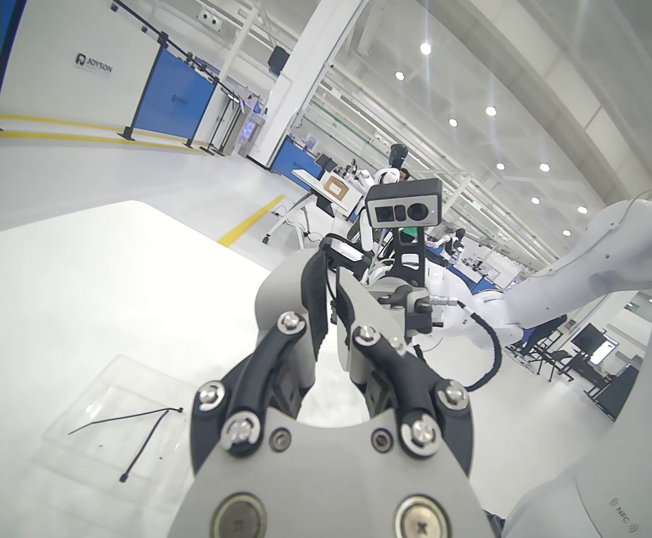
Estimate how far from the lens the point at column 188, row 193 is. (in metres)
2.419m

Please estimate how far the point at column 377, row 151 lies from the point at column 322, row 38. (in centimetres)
254.8cm

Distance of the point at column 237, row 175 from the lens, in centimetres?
415.4cm

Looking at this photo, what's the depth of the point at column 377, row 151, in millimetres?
5849mm

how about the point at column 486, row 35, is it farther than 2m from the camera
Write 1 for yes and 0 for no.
1

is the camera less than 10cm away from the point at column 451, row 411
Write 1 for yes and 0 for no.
1

